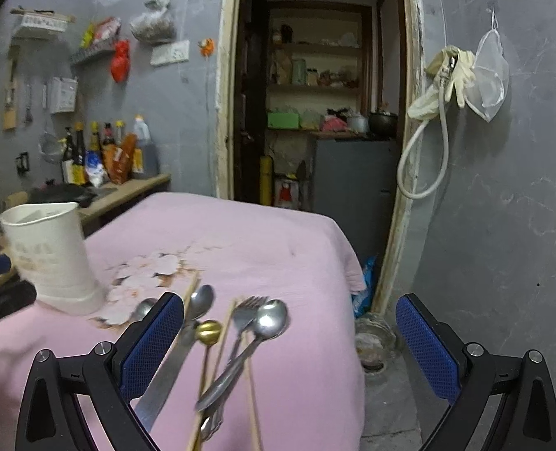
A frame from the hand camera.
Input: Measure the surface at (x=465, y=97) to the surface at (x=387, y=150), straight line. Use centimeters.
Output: 72.1 centimeters.
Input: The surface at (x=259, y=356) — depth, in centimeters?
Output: 21.5 centimeters.
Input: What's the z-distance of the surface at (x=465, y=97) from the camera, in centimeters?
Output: 46.7 centimeters.
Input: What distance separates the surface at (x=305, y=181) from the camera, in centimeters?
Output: 176.3 centimeters.
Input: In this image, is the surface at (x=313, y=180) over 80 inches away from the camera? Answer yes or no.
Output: No.
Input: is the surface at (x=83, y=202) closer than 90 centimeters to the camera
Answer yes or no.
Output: Yes.
